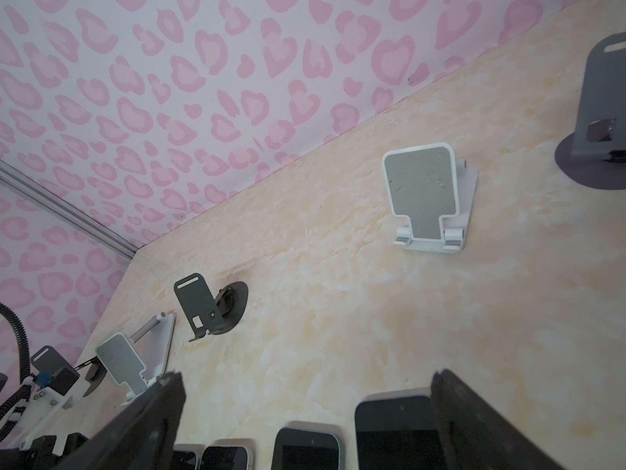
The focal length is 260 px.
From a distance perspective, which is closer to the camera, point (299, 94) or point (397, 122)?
point (397, 122)

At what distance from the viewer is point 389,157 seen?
0.257 m

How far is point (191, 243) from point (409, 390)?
560mm

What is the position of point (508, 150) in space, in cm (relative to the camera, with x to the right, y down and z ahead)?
(22.2, -9.0, 30.6)

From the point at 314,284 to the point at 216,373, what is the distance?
0.176 m

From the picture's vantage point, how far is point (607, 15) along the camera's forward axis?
343 millimetres

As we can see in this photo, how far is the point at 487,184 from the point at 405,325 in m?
0.172

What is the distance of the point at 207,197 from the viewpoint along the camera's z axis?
699 millimetres

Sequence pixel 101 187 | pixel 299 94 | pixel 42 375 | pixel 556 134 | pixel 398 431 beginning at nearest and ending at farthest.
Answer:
pixel 398 431 → pixel 556 134 → pixel 42 375 → pixel 299 94 → pixel 101 187

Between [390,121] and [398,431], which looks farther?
[390,121]

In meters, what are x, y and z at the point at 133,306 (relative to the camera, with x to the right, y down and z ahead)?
(-0.423, 0.157, 0.605)

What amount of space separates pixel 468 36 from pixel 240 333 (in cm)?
56.8

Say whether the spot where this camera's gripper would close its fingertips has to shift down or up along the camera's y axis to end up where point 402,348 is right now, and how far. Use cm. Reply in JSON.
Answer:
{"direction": "down", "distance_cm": 4.8}

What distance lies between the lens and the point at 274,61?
1.554 ft

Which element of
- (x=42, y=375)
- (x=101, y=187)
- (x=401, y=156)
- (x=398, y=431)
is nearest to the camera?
(x=398, y=431)

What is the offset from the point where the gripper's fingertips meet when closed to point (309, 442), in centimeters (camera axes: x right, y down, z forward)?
(0.1, 12.4, 14.2)

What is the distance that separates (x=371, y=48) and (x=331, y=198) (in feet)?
0.836

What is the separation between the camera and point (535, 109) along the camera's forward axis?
318mm

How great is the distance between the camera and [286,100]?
1.707 ft

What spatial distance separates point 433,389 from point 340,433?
185 millimetres

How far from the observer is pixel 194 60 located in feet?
1.562

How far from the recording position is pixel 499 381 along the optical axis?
0.659ft

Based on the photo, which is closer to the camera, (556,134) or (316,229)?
(556,134)

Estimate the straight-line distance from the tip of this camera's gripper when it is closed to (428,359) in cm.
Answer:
18.1

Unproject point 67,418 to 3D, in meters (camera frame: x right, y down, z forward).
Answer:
(-0.474, 0.332, 0.489)

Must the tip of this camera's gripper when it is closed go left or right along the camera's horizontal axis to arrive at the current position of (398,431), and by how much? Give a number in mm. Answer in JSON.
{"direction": "right", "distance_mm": 71}

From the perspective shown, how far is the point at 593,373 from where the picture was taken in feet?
0.589
